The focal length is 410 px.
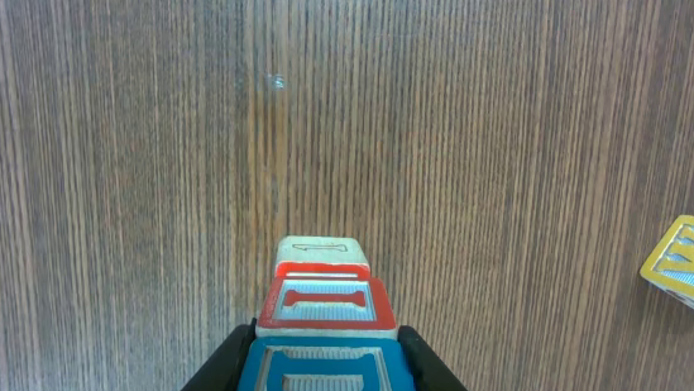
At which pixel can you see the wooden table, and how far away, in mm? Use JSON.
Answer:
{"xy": [92, 158], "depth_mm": 141}

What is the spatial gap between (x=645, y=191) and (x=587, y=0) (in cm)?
7.9

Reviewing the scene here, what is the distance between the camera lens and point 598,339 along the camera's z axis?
179 millimetres

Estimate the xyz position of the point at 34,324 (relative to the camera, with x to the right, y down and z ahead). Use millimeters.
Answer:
(-119, 49, 149)

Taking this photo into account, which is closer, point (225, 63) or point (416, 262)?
point (225, 63)

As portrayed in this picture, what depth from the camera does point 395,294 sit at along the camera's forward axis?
0.164m

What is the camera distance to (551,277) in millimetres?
171

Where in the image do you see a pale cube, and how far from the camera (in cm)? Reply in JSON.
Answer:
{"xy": [322, 249], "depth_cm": 13.6}

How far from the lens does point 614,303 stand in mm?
177

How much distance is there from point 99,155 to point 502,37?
0.151 meters

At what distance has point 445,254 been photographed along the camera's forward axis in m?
0.164

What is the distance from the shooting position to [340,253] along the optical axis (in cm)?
13.2

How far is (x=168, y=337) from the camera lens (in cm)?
15.6

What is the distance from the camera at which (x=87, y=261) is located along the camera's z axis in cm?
14.7

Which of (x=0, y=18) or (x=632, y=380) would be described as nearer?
(x=0, y=18)

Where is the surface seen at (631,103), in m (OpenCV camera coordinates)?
(0.110, -0.036, 0.162)

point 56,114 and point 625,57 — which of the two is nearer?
point 56,114

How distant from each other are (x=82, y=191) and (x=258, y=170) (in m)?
0.064

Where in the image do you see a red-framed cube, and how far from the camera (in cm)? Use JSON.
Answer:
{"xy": [326, 306], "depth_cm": 8.9}
